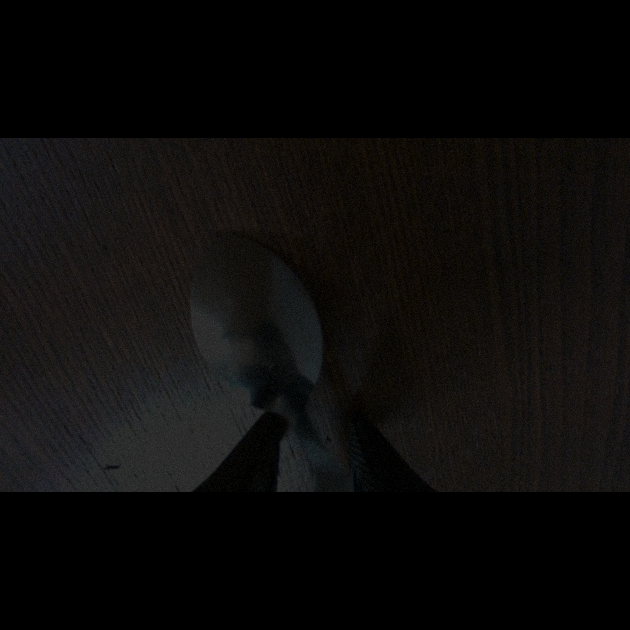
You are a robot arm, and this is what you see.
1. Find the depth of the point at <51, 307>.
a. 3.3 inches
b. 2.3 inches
a
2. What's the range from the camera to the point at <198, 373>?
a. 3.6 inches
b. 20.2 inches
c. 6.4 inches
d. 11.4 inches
a
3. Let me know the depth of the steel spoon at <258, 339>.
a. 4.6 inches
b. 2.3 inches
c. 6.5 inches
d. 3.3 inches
d
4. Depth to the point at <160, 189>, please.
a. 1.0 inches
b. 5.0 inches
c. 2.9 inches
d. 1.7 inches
c
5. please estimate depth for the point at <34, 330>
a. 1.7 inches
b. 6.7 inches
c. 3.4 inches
c
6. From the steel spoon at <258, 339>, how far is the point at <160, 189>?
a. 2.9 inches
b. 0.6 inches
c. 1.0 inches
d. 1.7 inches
d
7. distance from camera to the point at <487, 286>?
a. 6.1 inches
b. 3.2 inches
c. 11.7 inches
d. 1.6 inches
b
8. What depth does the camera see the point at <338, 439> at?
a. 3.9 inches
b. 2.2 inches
a
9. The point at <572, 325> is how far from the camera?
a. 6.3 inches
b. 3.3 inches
b
